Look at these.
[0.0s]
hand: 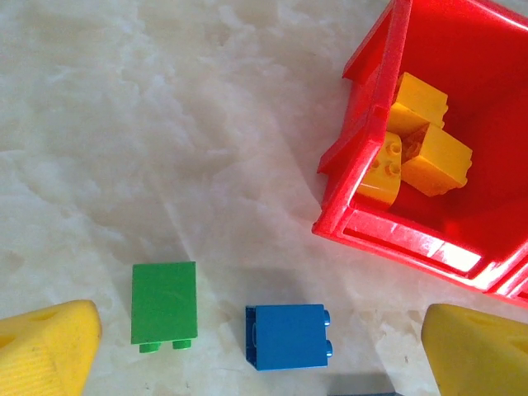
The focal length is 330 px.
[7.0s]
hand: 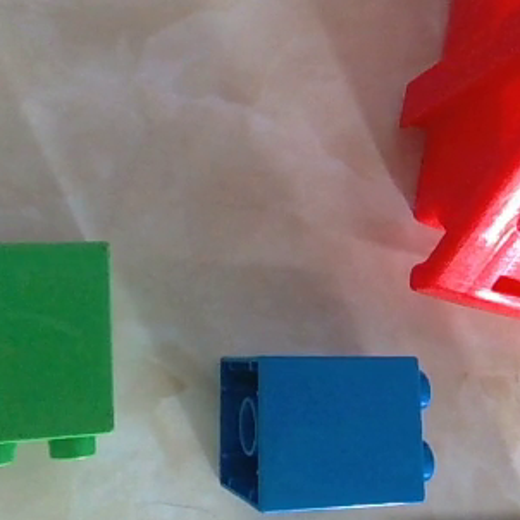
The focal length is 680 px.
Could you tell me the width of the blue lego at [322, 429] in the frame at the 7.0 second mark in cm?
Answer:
3.1 centimeters
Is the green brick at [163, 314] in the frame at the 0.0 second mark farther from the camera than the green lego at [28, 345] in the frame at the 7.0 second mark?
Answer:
yes
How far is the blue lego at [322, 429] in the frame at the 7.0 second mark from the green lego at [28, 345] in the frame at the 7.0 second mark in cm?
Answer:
6.4 centimeters
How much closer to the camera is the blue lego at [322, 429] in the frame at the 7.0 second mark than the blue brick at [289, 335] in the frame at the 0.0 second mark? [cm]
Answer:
2.6 centimeters
